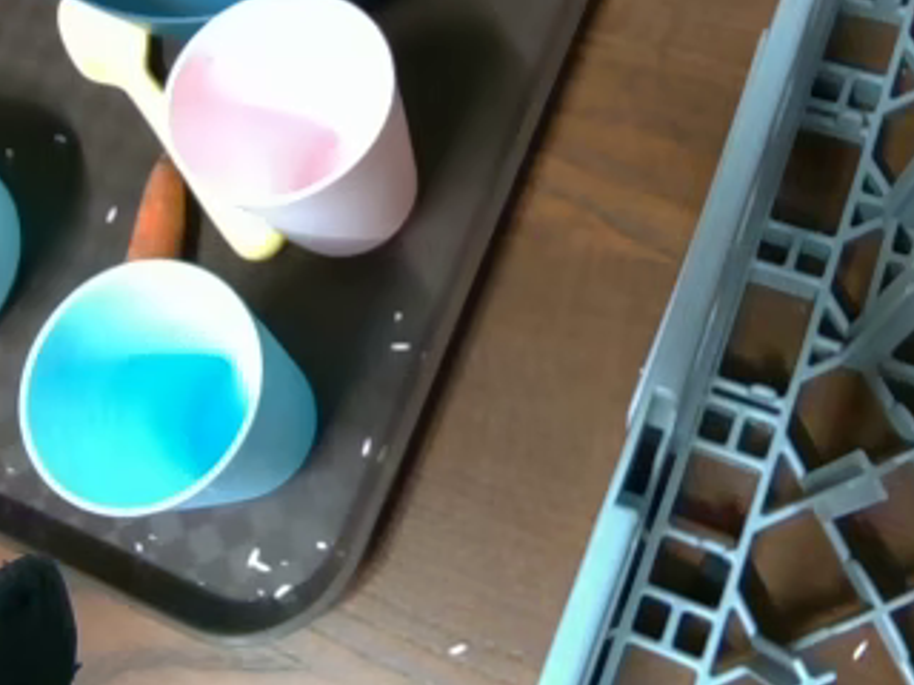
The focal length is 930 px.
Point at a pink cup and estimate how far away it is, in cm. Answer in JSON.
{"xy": [287, 112], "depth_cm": 34.1}
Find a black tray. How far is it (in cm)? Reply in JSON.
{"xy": [478, 12], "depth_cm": 39.0}
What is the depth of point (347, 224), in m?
0.323
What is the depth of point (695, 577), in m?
0.305
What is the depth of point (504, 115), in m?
0.375
